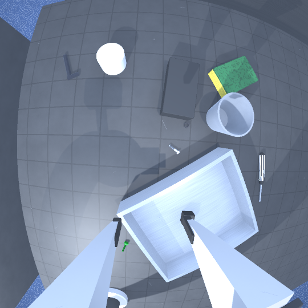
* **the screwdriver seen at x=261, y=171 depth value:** 0.334 meters.
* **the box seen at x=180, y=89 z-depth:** 0.274 meters.
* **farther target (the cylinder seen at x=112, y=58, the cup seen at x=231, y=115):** The cup.
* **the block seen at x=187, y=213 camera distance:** 0.322 meters.
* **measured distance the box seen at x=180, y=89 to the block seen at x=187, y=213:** 0.232 meters.
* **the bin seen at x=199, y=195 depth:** 0.335 meters.
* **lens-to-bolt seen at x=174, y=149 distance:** 0.319 meters.
